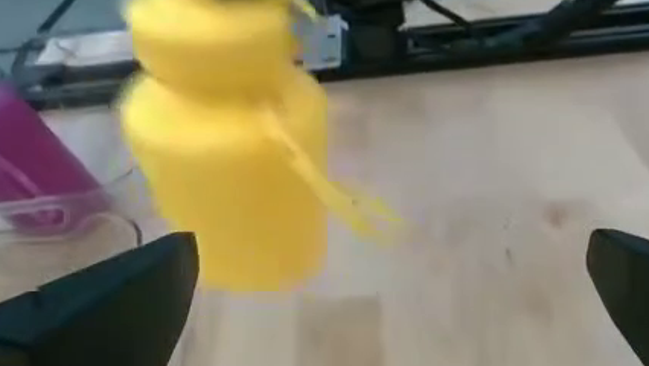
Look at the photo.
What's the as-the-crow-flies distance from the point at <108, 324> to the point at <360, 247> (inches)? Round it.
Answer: Roughly 12in
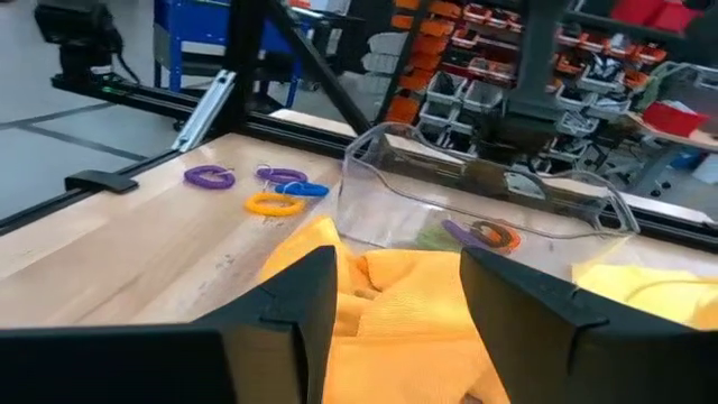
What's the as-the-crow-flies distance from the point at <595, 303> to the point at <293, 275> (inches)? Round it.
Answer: Roughly 2in
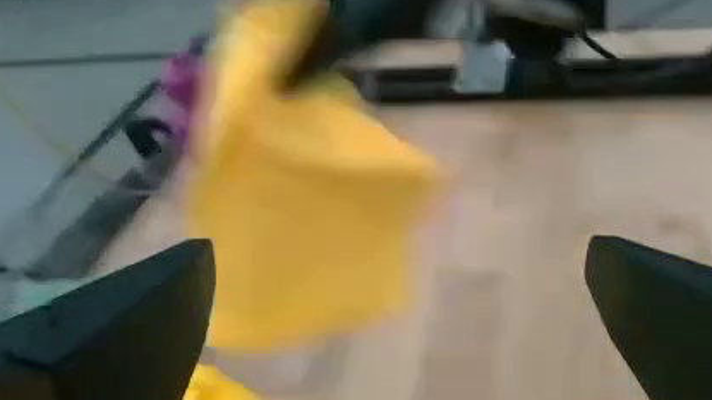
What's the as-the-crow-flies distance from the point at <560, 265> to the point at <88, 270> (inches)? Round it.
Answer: Roughly 17in
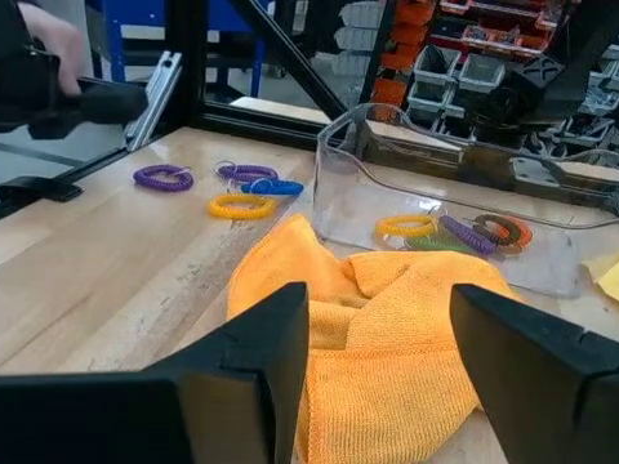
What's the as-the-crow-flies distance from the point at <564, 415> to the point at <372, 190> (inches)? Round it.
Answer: Roughly 11in
